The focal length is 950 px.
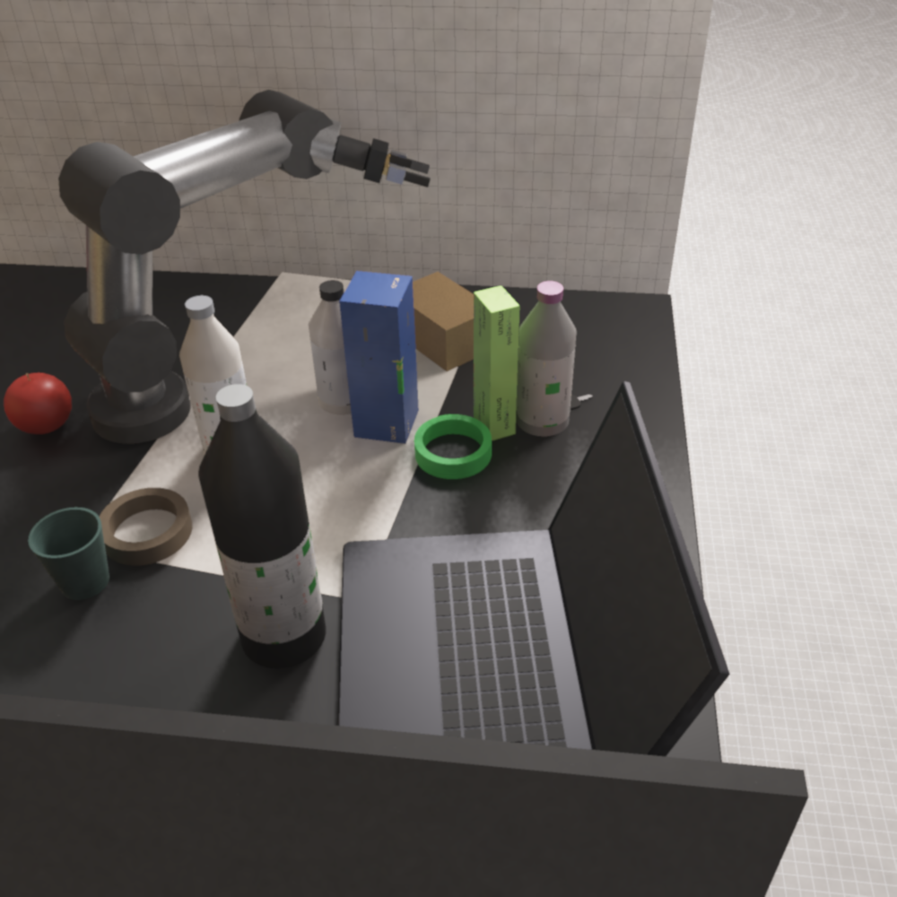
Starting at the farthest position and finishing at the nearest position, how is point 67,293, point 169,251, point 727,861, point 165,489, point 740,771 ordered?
point 169,251 → point 67,293 → point 165,489 → point 727,861 → point 740,771

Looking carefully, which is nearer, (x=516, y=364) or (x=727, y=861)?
(x=727, y=861)

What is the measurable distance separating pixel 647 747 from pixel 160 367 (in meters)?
0.750

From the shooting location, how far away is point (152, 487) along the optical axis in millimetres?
1126

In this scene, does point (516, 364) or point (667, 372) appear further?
point (667, 372)

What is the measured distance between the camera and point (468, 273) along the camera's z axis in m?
1.624

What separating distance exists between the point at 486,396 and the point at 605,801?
60.3 cm

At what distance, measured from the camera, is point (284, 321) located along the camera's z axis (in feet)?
4.710

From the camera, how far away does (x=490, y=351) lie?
112.6 centimetres

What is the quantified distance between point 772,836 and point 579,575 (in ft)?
1.126

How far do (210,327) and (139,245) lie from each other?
125 millimetres

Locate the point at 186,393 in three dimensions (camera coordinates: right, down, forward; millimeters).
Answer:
(-344, -72, 1253)

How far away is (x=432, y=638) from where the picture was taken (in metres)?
0.966

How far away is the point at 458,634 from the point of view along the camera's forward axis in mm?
967

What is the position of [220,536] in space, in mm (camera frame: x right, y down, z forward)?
(-203, 78, 847)

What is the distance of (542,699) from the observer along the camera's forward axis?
0.907 meters

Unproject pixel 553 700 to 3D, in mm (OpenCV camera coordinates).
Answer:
(100, 239, 906)

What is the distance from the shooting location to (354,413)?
1.199m

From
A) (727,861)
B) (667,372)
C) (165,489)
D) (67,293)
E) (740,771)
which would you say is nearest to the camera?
(740,771)

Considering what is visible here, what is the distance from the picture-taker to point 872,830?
1.531 meters

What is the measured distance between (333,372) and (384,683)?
0.445 metres

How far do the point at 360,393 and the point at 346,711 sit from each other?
16.49 inches
